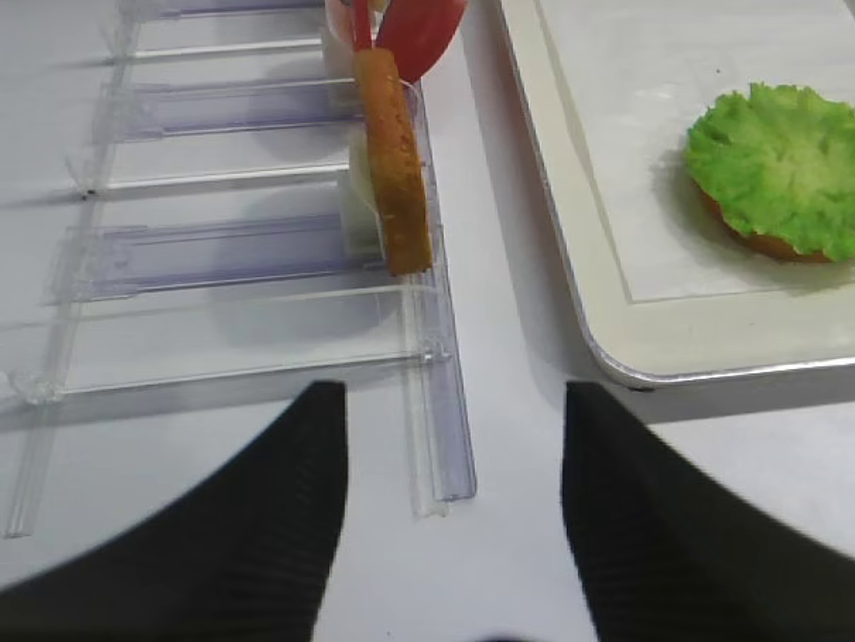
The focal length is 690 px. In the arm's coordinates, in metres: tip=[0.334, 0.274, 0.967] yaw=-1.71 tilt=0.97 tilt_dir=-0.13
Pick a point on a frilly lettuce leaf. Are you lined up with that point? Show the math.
Frilly lettuce leaf: at (799, 168)
Going straight down, the gripper lands at: (460, 595)
Offset right in the picture ≈ 0.175 m
Offset up in the picture ≈ 0.193 m
Picture right, in the arm's axes = (cos(yaw), sin(yaw)) = (cos(-1.71), sin(-1.71)) = (-0.139, -0.990)
Picture up, in the arm's axes = (-sin(yaw), cos(yaw)) = (0.990, -0.139)
Move = offset right · picture right + offset up · picture up = 0.175 · (-0.139, -0.990) + 0.193 · (0.990, -0.139) = (0.167, -0.200) m
New position = tip + move = (0.334, 0.274) + (0.167, -0.200) = (0.501, 0.074) m
Distance to move = √(0.167² + (-0.200)²) = 0.261 m
Lined up (within 0.02 m)? 0.261 ≥ 0.02, so no
